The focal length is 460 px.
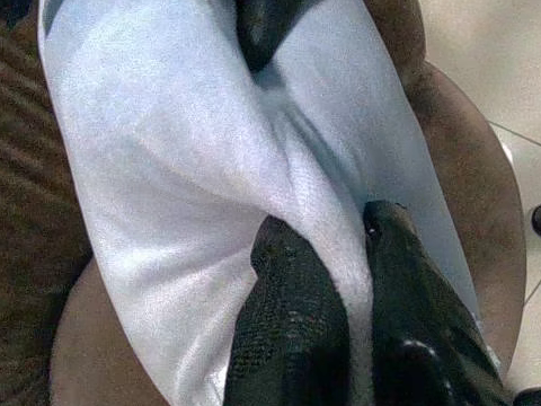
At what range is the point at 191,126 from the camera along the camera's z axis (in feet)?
0.28

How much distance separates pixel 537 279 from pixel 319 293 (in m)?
0.80

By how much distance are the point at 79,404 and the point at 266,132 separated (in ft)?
2.07

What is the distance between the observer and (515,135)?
0.81 metres

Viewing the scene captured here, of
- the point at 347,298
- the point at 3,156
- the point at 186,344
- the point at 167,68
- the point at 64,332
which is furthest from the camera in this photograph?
the point at 64,332

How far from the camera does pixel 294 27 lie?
0.343ft

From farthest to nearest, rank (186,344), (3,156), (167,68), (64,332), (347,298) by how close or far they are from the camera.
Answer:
(64,332) → (3,156) → (186,344) → (167,68) → (347,298)

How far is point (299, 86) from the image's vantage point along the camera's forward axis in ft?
0.30

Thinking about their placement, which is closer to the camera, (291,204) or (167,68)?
(291,204)

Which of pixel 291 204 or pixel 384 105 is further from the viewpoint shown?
pixel 384 105

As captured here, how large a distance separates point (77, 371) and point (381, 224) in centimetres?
64.5

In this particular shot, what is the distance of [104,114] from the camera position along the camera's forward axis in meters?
0.10

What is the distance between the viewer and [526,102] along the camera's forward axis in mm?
817

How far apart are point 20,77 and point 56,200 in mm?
158

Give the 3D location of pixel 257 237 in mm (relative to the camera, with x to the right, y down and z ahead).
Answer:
(-2, 6, 79)

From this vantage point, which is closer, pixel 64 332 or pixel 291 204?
pixel 291 204

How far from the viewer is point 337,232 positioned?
0.07 m

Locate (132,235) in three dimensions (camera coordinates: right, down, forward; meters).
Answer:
(-0.036, 0.008, 0.122)

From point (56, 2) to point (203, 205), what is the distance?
0.07 meters

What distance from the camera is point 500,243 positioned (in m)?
0.44

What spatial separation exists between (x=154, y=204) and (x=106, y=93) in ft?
0.09

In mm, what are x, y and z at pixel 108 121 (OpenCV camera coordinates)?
(-35, -18, 101)

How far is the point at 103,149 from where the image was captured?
106mm
